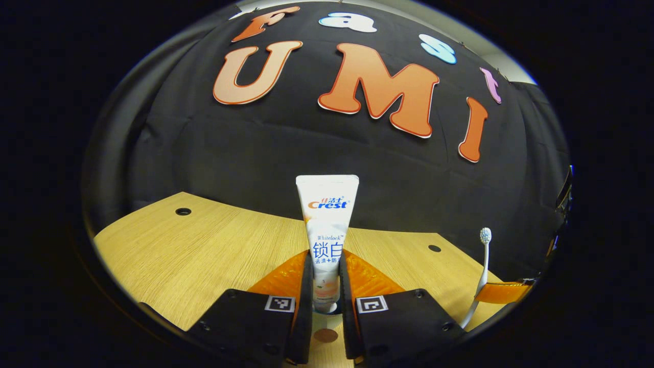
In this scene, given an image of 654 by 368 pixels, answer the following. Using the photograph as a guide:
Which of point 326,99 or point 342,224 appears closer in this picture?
point 342,224

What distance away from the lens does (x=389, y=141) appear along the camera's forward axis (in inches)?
17.58

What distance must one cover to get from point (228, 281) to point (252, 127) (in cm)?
44.3

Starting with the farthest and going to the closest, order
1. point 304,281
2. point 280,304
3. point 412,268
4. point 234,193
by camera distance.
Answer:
point 234,193 → point 412,268 → point 304,281 → point 280,304

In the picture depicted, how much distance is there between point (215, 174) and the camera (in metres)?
0.456

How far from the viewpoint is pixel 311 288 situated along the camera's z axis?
0.277 feet

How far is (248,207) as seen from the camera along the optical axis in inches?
19.83

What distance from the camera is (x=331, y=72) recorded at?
1.212 ft

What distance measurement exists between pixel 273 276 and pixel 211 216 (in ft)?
1.443

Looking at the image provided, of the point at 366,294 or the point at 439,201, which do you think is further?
the point at 439,201

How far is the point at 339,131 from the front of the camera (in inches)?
16.96

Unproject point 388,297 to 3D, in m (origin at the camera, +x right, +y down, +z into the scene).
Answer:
(0.033, 0.067, 0.063)

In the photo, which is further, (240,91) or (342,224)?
(240,91)

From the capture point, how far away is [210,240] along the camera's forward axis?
0.980ft

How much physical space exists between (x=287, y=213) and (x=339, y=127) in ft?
1.129

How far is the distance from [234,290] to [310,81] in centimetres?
51.5

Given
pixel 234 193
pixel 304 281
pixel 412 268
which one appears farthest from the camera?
pixel 234 193

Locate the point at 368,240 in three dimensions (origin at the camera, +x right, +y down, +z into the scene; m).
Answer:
(0.128, 0.191, 0.468)

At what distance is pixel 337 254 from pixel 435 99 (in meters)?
0.619

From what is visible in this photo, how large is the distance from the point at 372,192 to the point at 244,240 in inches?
15.76

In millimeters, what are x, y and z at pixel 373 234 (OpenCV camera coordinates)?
(161, 186, 520)

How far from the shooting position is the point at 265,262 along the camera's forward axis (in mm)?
296

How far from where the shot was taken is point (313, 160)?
0.456 m
